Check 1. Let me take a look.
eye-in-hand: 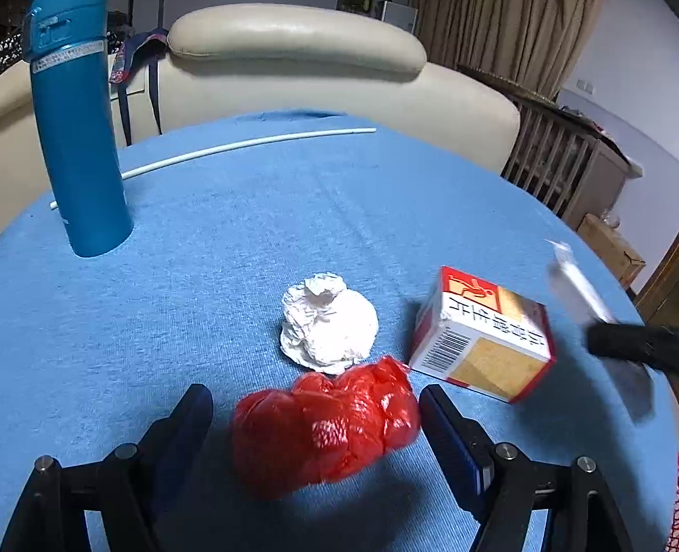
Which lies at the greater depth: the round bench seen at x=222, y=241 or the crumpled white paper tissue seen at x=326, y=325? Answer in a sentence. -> The round bench lies farther out.
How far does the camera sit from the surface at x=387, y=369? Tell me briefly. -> About 11.7 cm from the camera.
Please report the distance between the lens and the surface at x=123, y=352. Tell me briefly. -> Roughly 14.8 cm from the viewpoint.
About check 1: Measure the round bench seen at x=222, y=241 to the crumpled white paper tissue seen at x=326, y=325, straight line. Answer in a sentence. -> I get 13.2 cm.
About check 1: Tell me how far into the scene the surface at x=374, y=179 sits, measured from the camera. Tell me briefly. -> Maybe 37.9 cm.
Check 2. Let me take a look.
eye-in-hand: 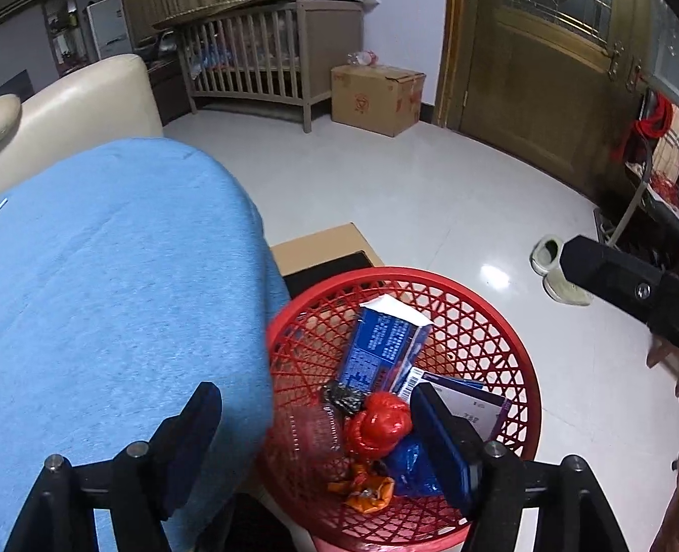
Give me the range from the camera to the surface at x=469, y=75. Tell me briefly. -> Somewhere near 156.1 cm.
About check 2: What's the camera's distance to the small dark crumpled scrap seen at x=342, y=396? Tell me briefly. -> Depth: 29.1 cm.
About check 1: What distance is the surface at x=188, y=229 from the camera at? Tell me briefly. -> Roughly 24.4 cm from the viewpoint.
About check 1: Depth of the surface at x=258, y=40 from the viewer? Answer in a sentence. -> It's roughly 42.4 cm from the lens.
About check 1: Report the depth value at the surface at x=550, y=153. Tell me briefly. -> Close to 148.8 cm.
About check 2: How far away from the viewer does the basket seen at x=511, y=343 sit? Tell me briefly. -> Depth: 24.4 cm.
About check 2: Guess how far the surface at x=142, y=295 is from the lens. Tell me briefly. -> Approximately 20.3 cm.
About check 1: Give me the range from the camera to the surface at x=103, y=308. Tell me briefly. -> Estimated at 16.7 cm.
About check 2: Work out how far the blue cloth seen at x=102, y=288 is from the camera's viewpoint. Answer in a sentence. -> The camera is 20.8 cm from the blue cloth seen at x=102, y=288.
